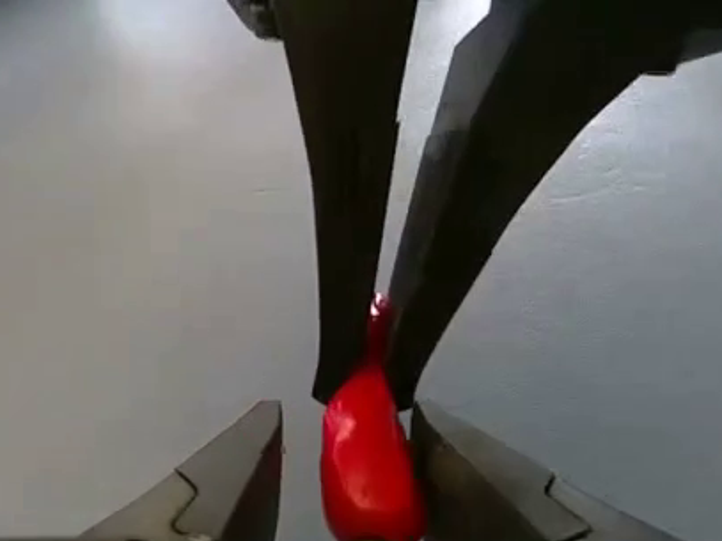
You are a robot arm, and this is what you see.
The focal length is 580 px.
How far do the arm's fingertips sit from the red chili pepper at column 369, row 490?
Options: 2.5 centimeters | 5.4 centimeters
2.5 centimeters
